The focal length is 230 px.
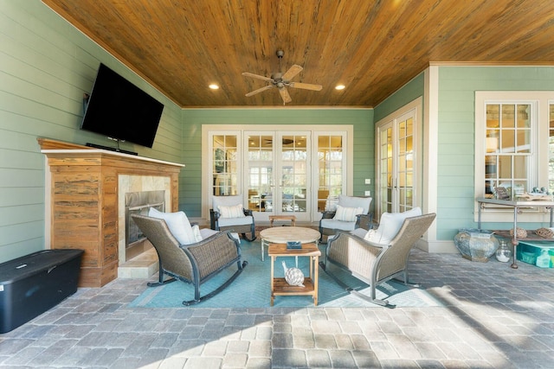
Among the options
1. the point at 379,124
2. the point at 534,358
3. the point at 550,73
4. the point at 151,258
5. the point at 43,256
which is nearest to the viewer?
the point at 534,358

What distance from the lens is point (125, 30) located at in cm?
292

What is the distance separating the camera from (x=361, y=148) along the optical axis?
236 inches

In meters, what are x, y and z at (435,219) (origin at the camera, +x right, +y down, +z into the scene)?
(2.67, 0.60, 3.83)

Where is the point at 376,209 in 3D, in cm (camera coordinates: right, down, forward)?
(254, 64, 584)

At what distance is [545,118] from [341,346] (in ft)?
16.5

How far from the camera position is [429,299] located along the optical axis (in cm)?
229

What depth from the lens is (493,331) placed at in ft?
5.97

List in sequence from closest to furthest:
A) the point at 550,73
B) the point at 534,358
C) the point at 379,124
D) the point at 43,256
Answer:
the point at 534,358
the point at 43,256
the point at 550,73
the point at 379,124

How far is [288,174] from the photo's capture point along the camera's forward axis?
605 centimetres

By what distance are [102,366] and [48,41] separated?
3278mm

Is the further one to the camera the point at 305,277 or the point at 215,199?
the point at 215,199

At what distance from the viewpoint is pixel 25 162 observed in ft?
7.62

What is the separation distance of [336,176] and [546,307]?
13.9ft

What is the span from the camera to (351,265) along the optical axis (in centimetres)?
246

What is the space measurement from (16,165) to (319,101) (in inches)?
206

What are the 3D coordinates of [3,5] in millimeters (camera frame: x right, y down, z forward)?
(-2549, -1672, 2131)

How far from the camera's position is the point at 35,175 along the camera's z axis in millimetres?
2426

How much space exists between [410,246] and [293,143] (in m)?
4.12

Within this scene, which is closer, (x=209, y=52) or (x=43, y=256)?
(x=43, y=256)

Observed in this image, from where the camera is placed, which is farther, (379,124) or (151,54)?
(379,124)

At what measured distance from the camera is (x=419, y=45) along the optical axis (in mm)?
3221

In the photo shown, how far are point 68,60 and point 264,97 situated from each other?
11.1ft
